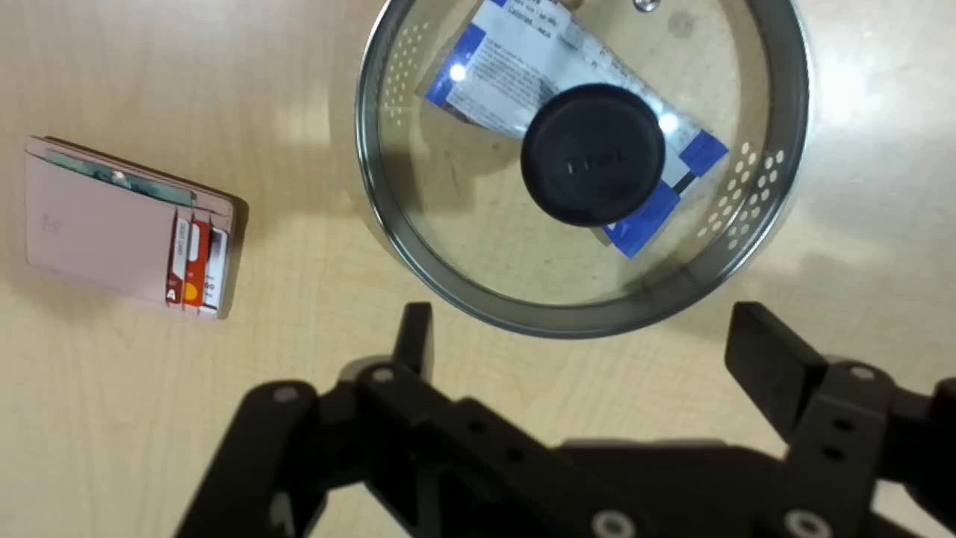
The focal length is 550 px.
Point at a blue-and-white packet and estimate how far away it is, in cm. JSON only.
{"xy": [501, 83], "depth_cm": 25.5}
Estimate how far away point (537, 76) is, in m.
0.25
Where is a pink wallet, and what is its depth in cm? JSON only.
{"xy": [98, 223], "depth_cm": 29.6}
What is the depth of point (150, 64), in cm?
27.6
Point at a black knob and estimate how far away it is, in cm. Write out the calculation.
Location: (594, 153)
Edge pixels: (524, 180), (661, 130)
Size in the image = √((661 - 524)² + (180 - 130)²) = 146 px
Real size ≈ 5.3 cm
Distance from the camera = focal length · real size / size in the image = 550 · 5.3 / 146 = 20.0 cm
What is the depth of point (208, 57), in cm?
27.3
